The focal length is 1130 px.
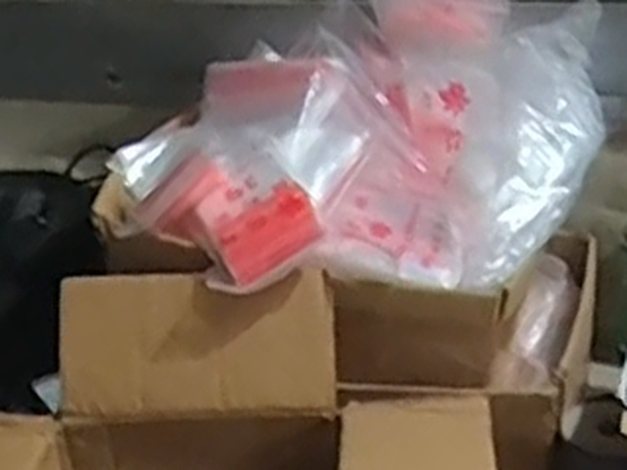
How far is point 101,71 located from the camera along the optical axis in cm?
111.6

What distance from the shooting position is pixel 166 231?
2.803 ft

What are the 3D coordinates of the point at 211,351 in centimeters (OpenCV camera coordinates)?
(-7.3, 8.2, 80.3)

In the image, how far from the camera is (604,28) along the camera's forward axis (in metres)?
0.95

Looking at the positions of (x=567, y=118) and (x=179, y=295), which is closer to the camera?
(x=179, y=295)

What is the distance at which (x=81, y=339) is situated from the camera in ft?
2.66

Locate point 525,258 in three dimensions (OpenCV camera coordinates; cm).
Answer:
(16.1, 1.8, 85.3)

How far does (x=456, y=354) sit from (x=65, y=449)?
0.29m

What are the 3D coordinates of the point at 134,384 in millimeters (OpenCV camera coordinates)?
(-127, 106, 804)

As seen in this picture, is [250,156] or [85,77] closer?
[250,156]

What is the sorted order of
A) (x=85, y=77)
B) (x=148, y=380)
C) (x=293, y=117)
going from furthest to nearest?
(x=85, y=77) > (x=293, y=117) > (x=148, y=380)

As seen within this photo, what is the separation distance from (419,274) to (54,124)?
0.50 metres

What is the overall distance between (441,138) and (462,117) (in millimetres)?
24

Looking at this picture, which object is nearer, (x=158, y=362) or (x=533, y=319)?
(x=158, y=362)

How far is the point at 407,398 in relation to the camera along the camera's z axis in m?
0.80

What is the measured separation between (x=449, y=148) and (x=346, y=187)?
0.09m

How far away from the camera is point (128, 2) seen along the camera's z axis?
1.07 m

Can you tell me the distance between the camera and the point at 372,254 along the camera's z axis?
0.81 meters

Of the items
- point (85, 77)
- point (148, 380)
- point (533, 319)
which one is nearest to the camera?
point (148, 380)

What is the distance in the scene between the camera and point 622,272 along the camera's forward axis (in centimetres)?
99.8

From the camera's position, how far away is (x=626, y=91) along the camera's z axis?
981 mm

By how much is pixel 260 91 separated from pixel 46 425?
1.066 feet

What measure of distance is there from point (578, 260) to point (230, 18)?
0.39 metres
